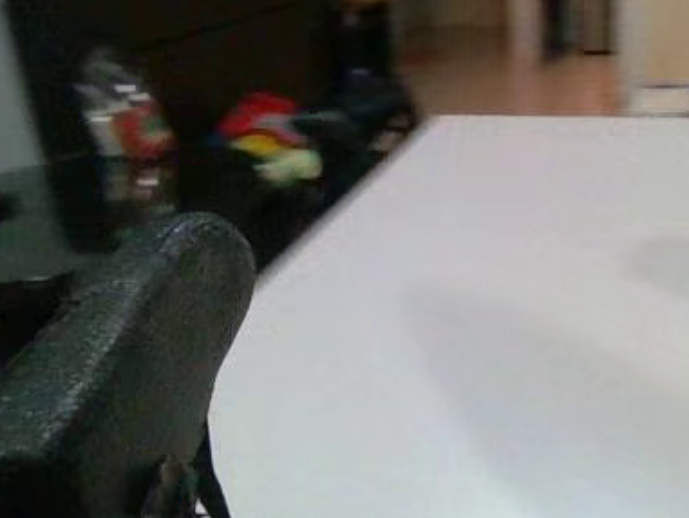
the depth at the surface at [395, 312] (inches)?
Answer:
18.7 in.
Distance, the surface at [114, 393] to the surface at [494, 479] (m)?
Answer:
roughly 0.294 m
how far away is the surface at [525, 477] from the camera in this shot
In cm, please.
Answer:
Somewhere near 33.2 cm.
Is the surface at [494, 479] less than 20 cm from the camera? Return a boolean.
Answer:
false
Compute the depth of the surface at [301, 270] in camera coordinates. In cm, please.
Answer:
It's 54.8 cm away.
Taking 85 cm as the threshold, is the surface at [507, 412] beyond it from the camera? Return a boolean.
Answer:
false
